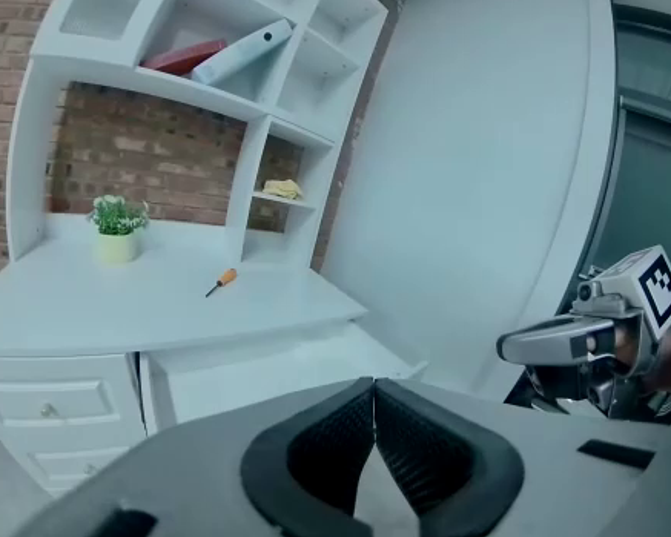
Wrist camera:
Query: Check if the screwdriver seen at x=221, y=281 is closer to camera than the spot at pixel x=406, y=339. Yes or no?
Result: Yes.
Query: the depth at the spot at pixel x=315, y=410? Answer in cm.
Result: About 7.3 cm.
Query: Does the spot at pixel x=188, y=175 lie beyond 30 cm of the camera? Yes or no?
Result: Yes.
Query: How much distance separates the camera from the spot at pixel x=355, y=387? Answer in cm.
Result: Depth: 9.3 cm.
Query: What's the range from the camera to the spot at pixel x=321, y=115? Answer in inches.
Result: 35.4 in, roughly.
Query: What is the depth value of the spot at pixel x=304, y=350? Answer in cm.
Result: Roughly 66.4 cm from the viewpoint.
